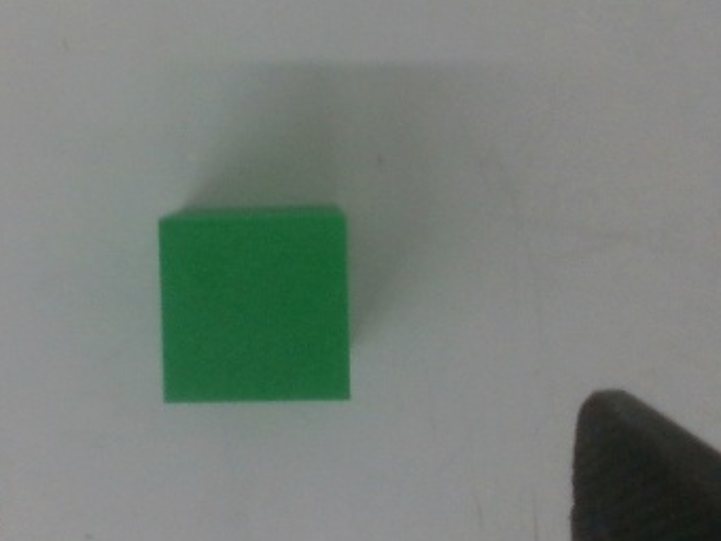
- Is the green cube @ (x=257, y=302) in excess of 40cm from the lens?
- no
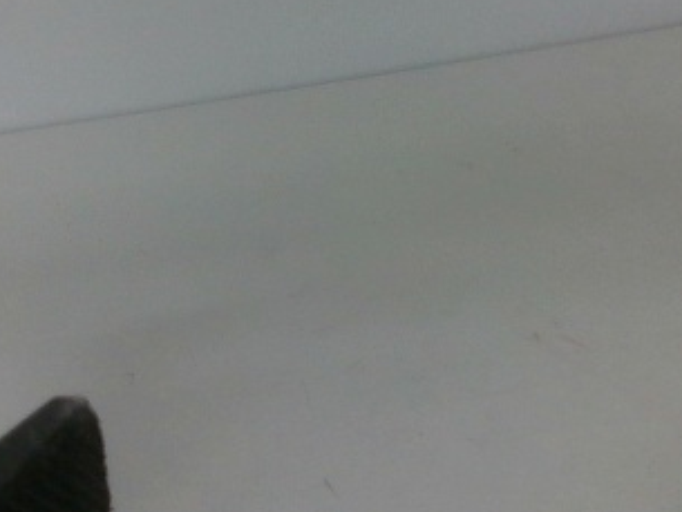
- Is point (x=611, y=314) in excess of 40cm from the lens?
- yes
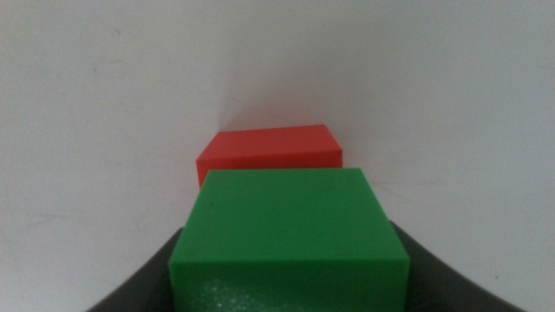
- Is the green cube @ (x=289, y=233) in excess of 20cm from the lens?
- no
